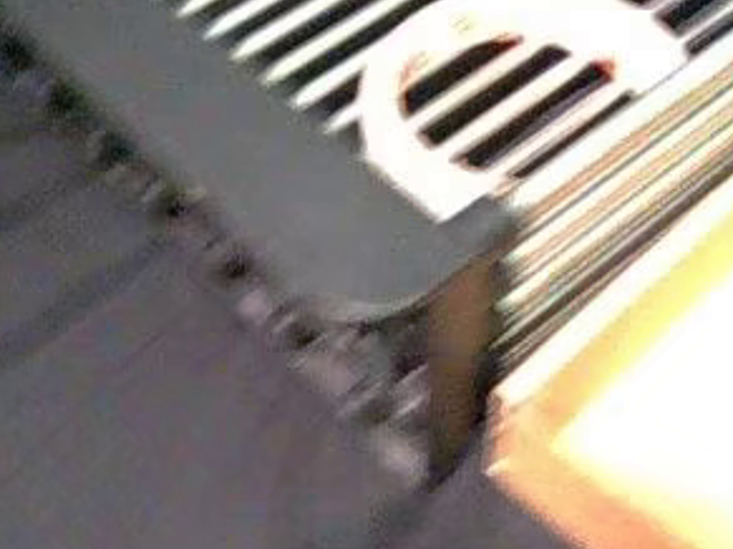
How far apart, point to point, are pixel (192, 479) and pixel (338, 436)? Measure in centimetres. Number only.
3.9
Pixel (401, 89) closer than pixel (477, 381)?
nope
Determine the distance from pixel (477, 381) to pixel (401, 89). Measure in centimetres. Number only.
12.5
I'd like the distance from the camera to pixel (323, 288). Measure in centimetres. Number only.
17.3
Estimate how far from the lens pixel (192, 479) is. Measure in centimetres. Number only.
24.7
